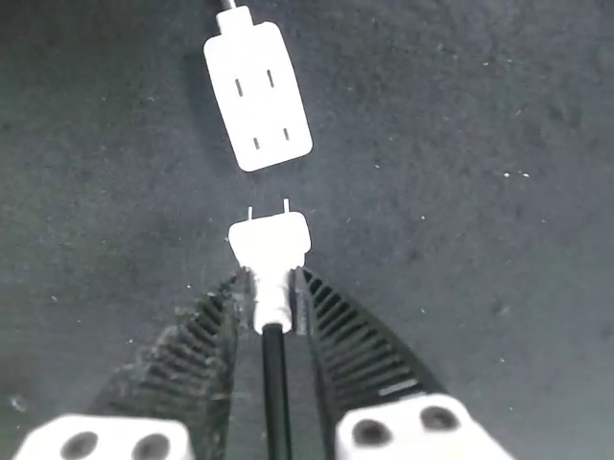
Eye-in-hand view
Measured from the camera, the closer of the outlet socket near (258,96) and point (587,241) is the outlet socket near (258,96).
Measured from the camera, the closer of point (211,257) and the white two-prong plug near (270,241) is the white two-prong plug near (270,241).
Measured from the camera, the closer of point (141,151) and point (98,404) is point (98,404).
